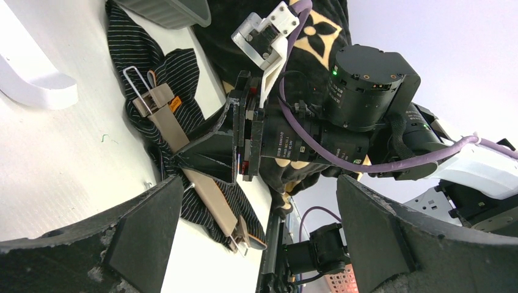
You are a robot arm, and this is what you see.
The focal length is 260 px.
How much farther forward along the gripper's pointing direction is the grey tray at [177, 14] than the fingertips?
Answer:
28.2 centimetres
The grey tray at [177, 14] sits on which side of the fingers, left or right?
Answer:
Left
